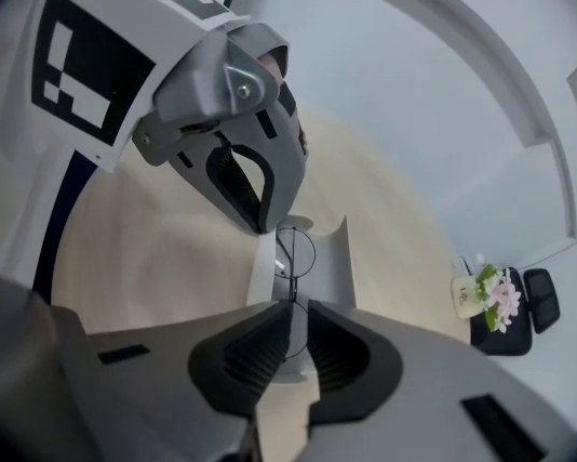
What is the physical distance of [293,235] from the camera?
19.6 cm

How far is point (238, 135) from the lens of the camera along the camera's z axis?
78 mm

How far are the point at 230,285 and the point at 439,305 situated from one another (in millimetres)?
436

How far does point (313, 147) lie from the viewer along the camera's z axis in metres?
0.30

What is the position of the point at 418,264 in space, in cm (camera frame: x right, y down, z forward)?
(28.3, 7.8, 29.5)

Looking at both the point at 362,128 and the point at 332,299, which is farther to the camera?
the point at 362,128

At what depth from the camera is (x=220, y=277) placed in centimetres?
14.8

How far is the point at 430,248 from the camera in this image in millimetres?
356

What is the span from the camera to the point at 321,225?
0.22m

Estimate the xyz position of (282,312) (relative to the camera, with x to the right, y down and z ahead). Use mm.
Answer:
(-4, 50, 96)

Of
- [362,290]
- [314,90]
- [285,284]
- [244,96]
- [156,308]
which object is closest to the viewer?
[244,96]

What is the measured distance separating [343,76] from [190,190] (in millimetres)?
942

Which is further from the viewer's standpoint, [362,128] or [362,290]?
[362,128]

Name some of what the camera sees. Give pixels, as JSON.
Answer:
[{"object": "glasses", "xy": [295, 254]}]

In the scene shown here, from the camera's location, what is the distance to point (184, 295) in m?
0.13

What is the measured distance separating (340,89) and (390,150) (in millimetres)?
433

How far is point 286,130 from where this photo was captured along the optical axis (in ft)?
0.25
